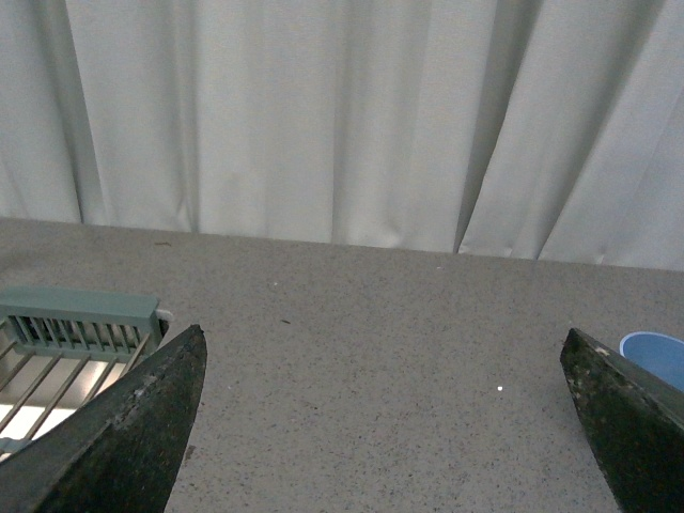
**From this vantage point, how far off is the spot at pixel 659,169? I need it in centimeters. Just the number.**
56.7

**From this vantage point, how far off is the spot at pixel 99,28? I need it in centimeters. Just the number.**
51.1

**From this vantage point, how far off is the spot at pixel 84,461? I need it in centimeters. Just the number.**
6.0

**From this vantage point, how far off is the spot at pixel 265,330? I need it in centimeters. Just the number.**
49.4

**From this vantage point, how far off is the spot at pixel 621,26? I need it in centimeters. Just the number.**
49.1

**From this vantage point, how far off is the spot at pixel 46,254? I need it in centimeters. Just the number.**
59.8

